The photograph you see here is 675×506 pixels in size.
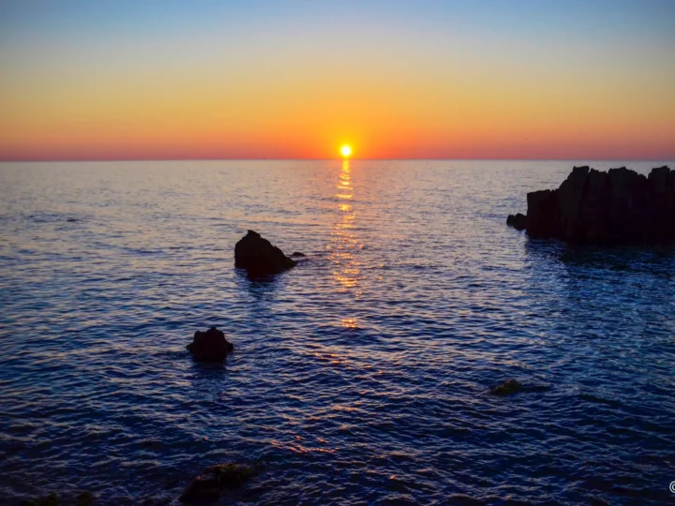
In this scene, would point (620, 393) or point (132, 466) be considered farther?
point (620, 393)

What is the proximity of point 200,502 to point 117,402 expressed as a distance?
1244cm

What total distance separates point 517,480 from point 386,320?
25277 mm

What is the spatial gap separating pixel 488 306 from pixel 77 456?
39.1 meters

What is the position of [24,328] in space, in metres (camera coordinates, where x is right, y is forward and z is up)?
(-26.88, 45.94, -6.49)

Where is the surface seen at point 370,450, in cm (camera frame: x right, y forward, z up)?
(173, 2773, -1024)

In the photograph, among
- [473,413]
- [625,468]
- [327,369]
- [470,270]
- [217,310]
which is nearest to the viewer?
[625,468]

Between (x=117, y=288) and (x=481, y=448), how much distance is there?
1809 inches

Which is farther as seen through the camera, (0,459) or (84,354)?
(84,354)

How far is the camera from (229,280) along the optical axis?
216 ft

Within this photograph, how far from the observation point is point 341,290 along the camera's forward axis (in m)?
61.2

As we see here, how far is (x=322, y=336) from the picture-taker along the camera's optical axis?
4550 centimetres

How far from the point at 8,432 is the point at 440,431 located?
23489 millimetres

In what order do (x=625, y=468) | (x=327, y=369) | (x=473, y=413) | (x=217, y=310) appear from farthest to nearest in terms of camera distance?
(x=217, y=310), (x=327, y=369), (x=473, y=413), (x=625, y=468)

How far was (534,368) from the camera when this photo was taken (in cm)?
3794

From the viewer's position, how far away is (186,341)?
43.9 meters

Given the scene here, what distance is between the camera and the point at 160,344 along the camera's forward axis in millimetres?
43125

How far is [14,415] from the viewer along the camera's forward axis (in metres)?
30.9

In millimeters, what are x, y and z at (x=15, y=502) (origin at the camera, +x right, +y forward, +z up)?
(-13879, 23031, -10768)

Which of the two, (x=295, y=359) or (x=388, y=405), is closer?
(x=388, y=405)

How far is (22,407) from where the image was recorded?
105 ft

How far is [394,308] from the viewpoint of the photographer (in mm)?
53375

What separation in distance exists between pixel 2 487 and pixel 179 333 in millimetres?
22205
